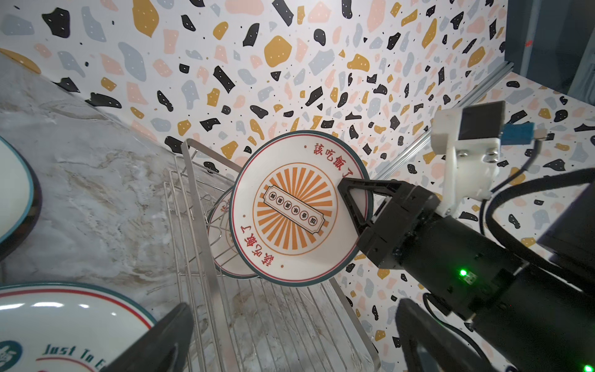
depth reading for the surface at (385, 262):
16.4 centimetres
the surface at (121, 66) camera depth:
40.1 centimetres
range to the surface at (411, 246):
16.7 centimetres
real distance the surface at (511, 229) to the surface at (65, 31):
115.0 centimetres
